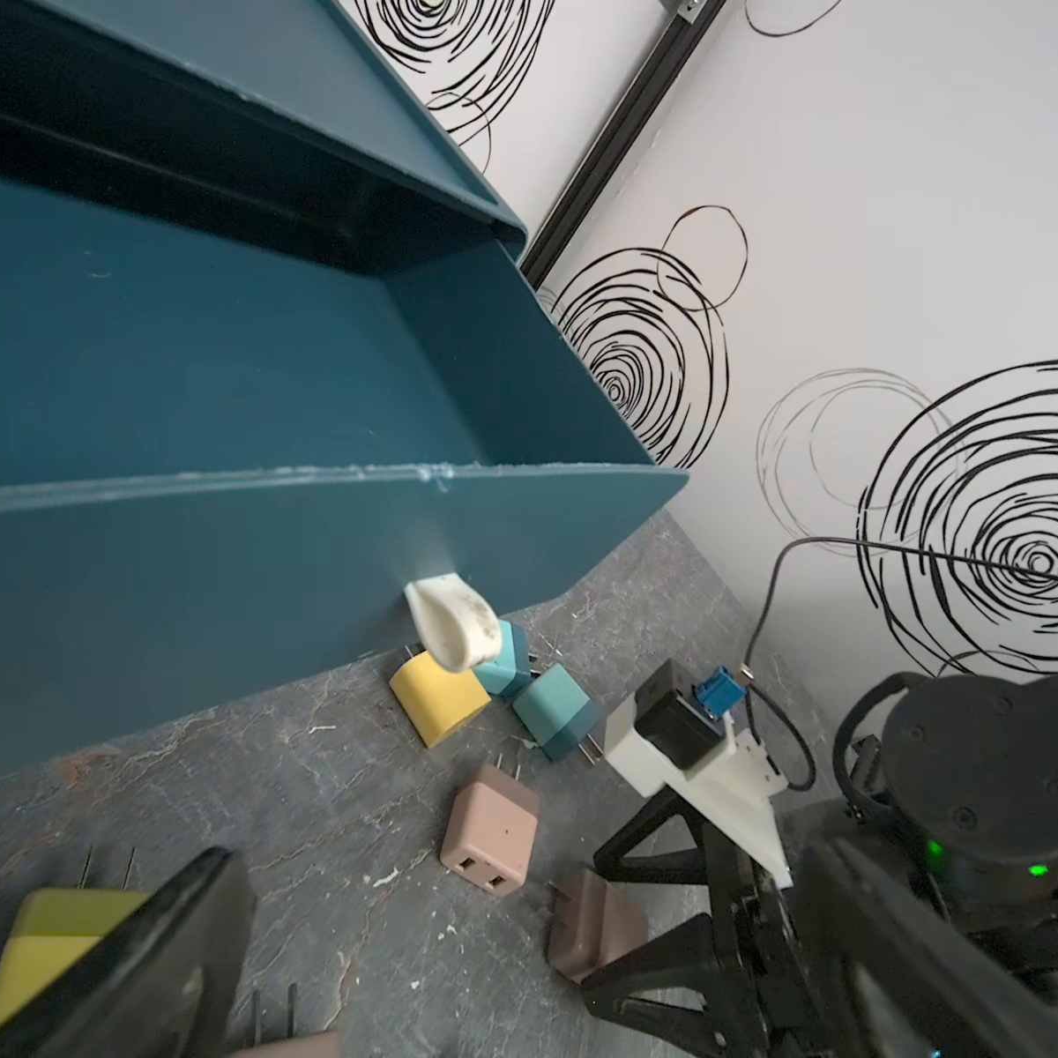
For a two-finger grasp, how wide is the dusty pink cube-shaped plug @ (495, 813)? Answer in centimeters.
That'd be about 4.4 centimeters.

